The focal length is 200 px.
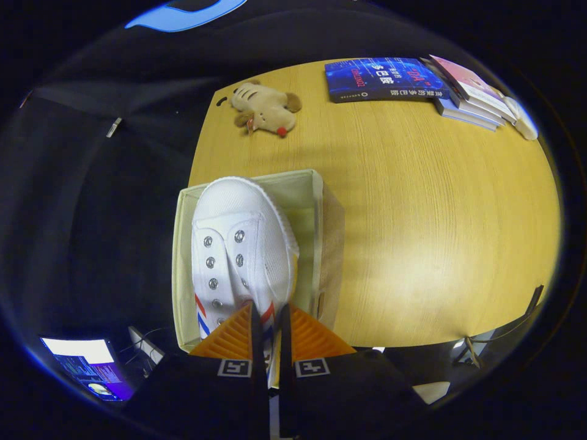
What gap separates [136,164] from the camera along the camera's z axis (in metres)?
0.653

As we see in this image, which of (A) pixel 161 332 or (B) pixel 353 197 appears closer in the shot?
(B) pixel 353 197

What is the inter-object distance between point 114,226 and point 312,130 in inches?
33.41

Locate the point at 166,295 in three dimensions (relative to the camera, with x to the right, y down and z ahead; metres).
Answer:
(-0.622, 0.429, 0.783)

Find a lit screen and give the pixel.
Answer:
[87,366]

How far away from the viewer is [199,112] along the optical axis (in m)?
0.756

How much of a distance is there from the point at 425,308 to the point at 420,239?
0.133 meters

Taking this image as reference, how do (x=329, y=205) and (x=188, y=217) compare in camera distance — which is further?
(x=188, y=217)

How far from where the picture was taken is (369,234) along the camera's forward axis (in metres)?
0.313

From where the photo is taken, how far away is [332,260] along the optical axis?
227mm

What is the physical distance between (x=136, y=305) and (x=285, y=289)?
3.202ft

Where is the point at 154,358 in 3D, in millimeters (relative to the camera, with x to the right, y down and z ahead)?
(-657, 777, 557)

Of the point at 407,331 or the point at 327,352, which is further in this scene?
the point at 407,331

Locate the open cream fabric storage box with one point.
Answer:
[313,201]

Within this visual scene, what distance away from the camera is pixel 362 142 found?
1.118 ft

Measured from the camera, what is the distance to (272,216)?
14.0cm

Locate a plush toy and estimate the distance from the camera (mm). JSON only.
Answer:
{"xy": [265, 108], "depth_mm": 372}

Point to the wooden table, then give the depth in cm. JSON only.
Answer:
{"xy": [426, 232], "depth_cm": 27.2}

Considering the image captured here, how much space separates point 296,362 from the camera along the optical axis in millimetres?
65

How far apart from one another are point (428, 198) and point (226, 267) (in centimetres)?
31.9

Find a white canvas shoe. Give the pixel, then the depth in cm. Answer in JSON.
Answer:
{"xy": [237, 244], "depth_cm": 13.9}

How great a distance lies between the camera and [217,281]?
0.137 meters
